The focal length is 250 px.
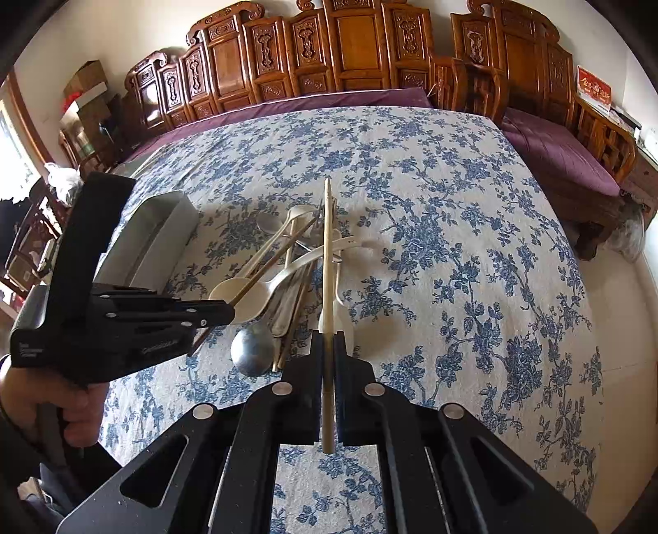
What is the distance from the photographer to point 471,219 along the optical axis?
0.899 feet

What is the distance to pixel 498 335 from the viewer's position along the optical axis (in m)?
0.193

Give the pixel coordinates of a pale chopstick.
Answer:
(327, 255)

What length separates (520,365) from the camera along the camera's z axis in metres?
0.172

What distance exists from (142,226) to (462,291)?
48.5 cm

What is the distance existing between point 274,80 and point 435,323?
1357 millimetres

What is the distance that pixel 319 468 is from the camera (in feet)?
0.524

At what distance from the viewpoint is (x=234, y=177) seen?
0.412 meters

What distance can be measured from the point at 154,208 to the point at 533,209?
2.012ft

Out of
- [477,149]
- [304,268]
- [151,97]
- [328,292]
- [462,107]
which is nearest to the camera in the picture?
[328,292]

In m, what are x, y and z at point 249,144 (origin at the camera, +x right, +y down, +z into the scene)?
(-0.173, -0.297, 0.491)

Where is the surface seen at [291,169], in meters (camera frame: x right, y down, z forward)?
(-0.060, -0.181, 0.393)

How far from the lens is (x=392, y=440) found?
0.055 metres

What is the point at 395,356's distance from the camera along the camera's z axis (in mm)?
204

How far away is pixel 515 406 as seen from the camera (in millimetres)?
154

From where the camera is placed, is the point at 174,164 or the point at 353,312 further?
the point at 174,164

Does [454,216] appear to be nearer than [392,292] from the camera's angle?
No

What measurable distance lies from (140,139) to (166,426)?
2071 mm
